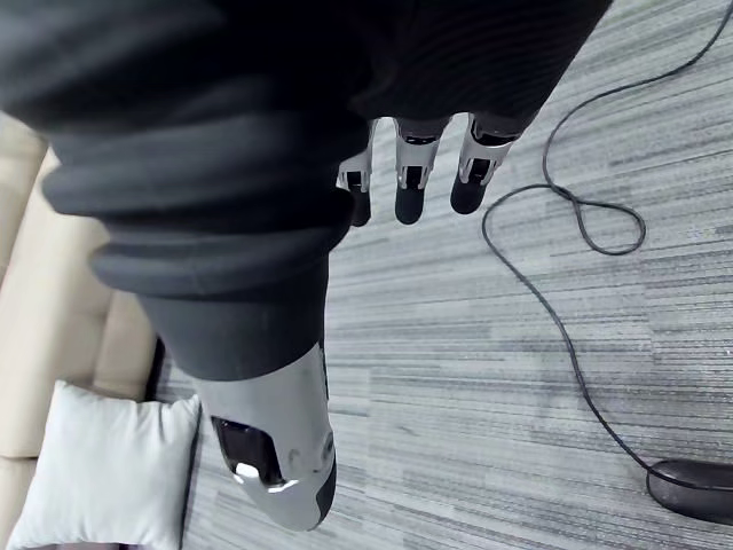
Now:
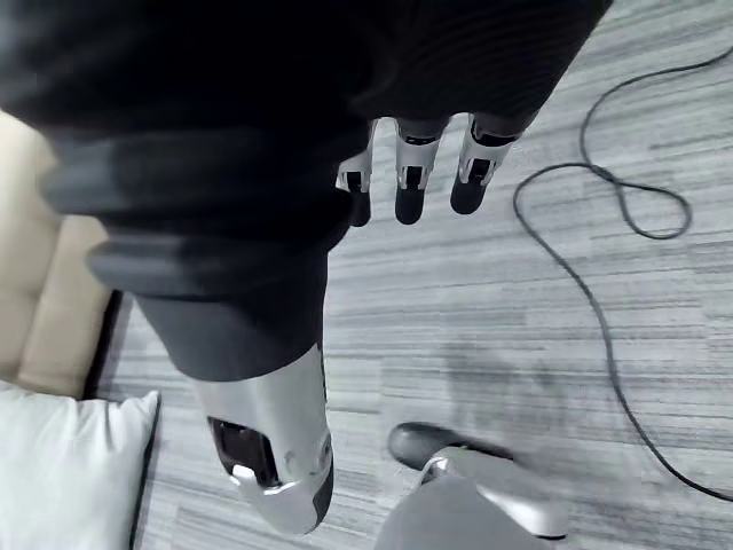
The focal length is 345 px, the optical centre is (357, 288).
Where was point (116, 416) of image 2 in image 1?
[167, 415]
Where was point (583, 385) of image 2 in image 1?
[537, 393]
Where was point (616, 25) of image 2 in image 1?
hidden
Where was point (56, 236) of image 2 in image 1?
hidden
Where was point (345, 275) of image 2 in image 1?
[341, 293]
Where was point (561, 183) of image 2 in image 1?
[526, 204]
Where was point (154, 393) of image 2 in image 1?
[196, 396]
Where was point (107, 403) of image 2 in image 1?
[160, 405]
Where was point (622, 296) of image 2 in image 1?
[576, 311]
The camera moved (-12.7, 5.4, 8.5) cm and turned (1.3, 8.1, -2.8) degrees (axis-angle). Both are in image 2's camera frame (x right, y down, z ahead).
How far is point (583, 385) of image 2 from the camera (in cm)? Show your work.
Same point in image 1: (537, 393)
Lens distortion: small
Without the rotation = (537, 393) rotated by (-1.3, -8.1, 2.8) degrees = (475, 402)
Disparity in x = 475 - 583 = -108 px
Pixels from centre = 475 - 357 = 118 px
Depth = (focal length * move right - pixels from centre * move ahead) / disparity = (345 * (-12.7) - 118 * 8.5) / (-108) = (-4381.5 - 1003) / (-108) = -5384.5 / (-108) = 49.9 cm
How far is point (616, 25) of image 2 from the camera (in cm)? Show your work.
Same point in image 1: hidden, so can't triangulate
Estimated depth ~ 64.3 cm
